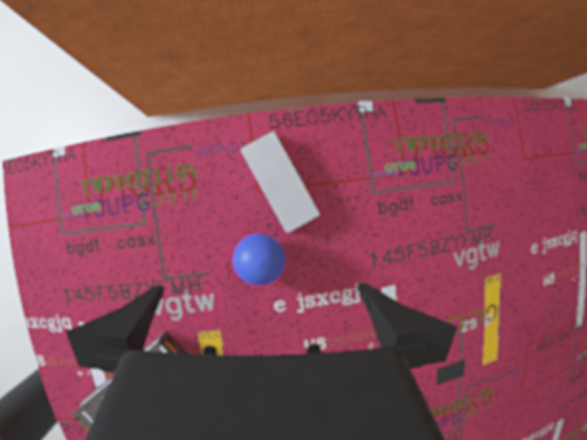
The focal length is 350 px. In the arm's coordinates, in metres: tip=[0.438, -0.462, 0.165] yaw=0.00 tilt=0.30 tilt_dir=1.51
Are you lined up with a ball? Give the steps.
Ball: pixel (258, 258)
Where the gripper would land: (258, 256)
Offset right in the image ≈ 0.000 m
Offset up in the image ≈ -0.002 m
Image right, in the arm's axes = (cos(yaw), sin(yaw)) = (cos(0.00), sin(0.00)) = (1.000, 0.000)
Image up, in the arm's axes = (-sin(yaw), cos(yaw)) = (0.000, 1.000)
Move = offset right × image right + offset up × image up = 0.000 × (1.000, 0.000) + (-0.002) × (0.000, 1.000) = (0.000, -0.002) m
Goal = tip + move = (0.438, -0.462) + (0.000, -0.002) = (0.438, -0.464) m
Length of the move = √(0.000² + (-0.002)²) = 0.002 m
Lined up (within 0.02 m)? 0.002 < 0.02, so yes
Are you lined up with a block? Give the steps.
Block: pixel (280, 182)
Where the gripper would land: (258, 256)
Offset right in the image ≈ 0.019 m
Offset up in the image ≈ 0.057 m
Image right, in the arm's axes = (cos(yaw), sin(yaw)) = (cos(0.00), sin(0.00)) = (1.000, 0.000)
Image up, in the arm's axes = (-sin(yaw), cos(yaw)) = (0.000, 1.000)
Move = offset right × image right + offset up × image up = 0.019 × (1.000, 0.000) + 0.057 × (0.000, 1.000) = (0.019, 0.057) m
Goal = tip + move = (0.438, -0.462) + (0.019, 0.057) = (0.457, -0.405) m
Length of the move = √(0.019² + 0.057²) = 0.060 m
Lined up (within 0.02 m)? 0.060 ≥ 0.02, so no
